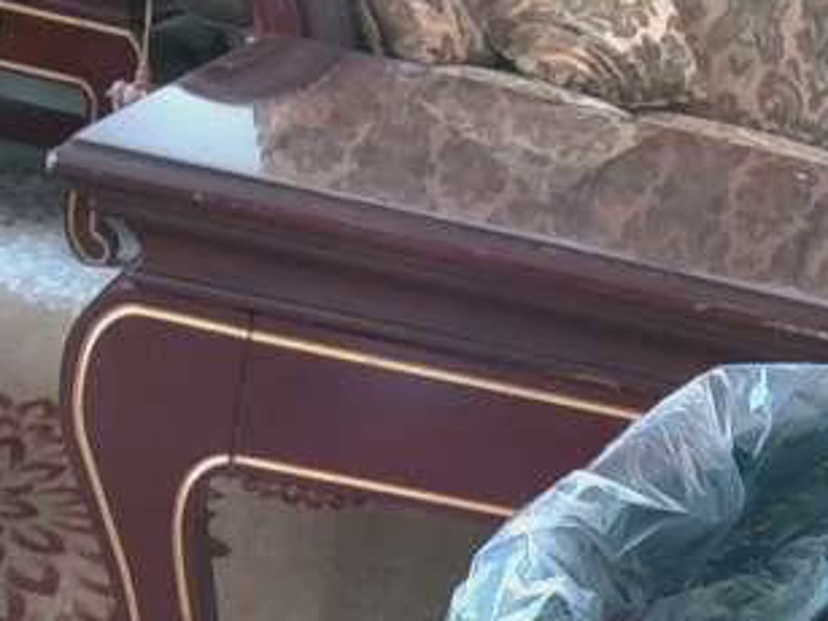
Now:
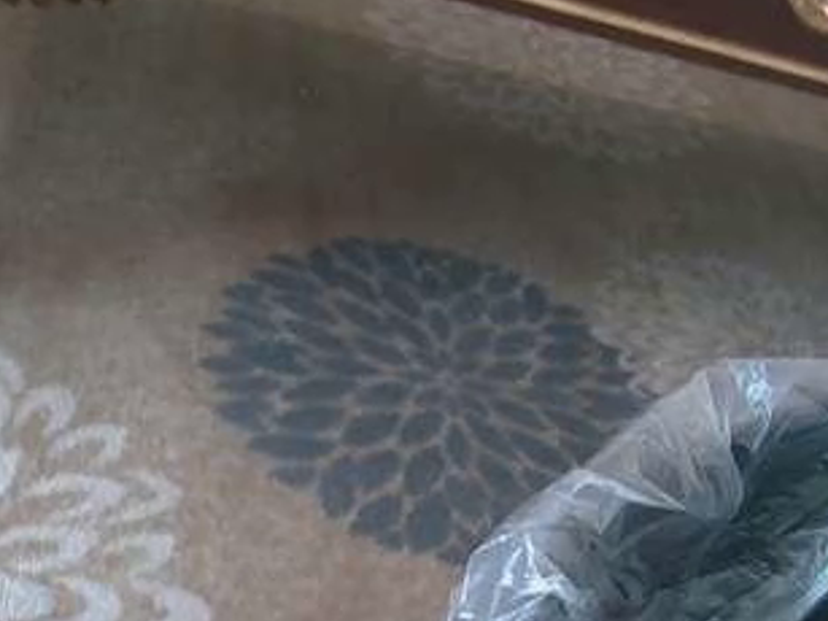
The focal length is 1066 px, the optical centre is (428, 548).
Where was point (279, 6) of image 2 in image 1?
hidden
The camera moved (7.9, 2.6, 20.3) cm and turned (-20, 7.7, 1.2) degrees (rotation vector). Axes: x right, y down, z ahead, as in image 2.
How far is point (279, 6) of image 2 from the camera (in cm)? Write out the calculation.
In image 1: hidden, so can't triangulate
Depth: about 117.8 cm
